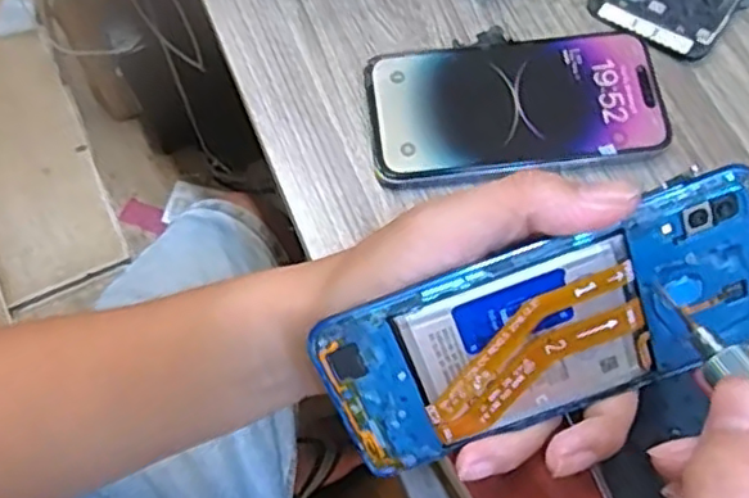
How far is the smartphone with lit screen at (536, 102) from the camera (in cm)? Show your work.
Endpoints: (369, 125), (658, 88)
Real span ~ 15.9 cm
Span in pixels = sqrt((658 - 369)**2 + (125 - 88)**2) = 291 px
Focal length ~ 780 px
Distance from the camera = focal length * real span / span in pixels = 780 * 15.9 / 291 = 42.6 cm
